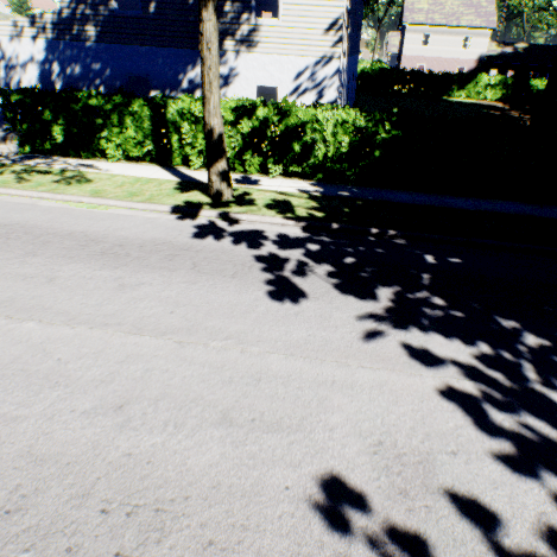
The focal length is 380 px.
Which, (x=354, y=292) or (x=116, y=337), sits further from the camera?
(x=354, y=292)

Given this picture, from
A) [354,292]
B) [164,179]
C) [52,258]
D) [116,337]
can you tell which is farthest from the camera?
[164,179]

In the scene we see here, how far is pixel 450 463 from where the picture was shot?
407 centimetres

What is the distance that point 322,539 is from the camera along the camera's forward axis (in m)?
3.54

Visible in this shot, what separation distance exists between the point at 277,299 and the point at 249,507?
3358mm

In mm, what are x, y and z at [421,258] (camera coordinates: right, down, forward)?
(3090, -445, 7910)

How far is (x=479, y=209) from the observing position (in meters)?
10.1

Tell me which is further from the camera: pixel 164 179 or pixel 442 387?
pixel 164 179

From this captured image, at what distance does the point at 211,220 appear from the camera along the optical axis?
31.0ft

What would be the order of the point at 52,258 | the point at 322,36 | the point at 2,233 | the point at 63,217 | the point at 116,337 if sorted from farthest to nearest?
the point at 322,36, the point at 63,217, the point at 2,233, the point at 52,258, the point at 116,337

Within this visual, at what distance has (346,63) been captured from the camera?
51.7ft

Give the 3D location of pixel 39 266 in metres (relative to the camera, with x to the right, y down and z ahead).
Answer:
(-4.36, -0.25, 7.51)

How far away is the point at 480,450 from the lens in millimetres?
4180

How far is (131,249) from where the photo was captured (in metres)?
8.09

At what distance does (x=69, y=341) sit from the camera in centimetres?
578

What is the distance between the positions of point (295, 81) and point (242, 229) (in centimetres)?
754

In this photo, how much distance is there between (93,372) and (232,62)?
12.2 meters

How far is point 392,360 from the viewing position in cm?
536

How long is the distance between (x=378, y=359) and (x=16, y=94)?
13.8m

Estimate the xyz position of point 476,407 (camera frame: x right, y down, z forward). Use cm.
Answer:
(250, 162, 465)

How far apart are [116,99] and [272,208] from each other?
660 cm

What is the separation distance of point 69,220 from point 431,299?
8.22m

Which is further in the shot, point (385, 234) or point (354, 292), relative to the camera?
point (385, 234)
